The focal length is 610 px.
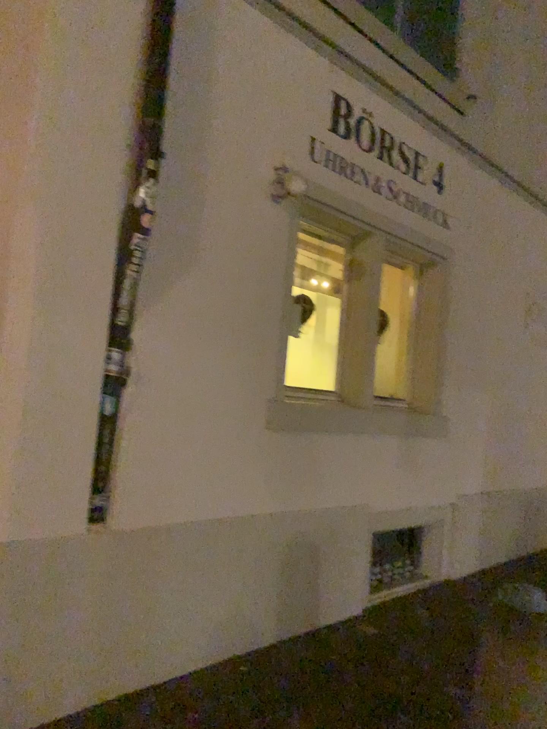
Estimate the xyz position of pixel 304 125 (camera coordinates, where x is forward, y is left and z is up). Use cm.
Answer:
(368, -20, 140)

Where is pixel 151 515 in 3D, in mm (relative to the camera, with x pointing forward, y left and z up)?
(2922, 585, -765)

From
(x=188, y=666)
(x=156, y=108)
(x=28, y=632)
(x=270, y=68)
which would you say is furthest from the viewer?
(x=270, y=68)

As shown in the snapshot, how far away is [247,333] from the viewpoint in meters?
3.36

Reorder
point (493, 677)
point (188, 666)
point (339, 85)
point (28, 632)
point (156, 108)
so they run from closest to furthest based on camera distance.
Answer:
point (28, 632) < point (493, 677) < point (156, 108) < point (188, 666) < point (339, 85)

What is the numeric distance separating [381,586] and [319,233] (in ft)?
8.58

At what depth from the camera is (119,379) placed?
2.78 metres

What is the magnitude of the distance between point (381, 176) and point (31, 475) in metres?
3.06

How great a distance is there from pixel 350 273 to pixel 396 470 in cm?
148

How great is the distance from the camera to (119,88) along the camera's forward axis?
2.74m

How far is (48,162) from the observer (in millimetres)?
2498

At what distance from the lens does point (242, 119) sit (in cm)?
331

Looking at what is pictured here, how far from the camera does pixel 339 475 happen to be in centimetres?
396

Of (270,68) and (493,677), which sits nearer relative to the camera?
(493,677)

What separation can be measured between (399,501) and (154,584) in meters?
2.21

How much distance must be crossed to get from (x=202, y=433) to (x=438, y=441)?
8.11ft

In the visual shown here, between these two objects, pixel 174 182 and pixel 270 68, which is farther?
pixel 270 68

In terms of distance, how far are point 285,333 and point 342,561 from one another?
62.5 inches

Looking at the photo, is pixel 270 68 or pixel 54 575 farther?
pixel 270 68

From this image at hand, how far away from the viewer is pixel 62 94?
2547mm

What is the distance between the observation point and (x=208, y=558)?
124 inches

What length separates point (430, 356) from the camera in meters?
4.83

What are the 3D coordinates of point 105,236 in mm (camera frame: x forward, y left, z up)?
(2705, 744, 536)
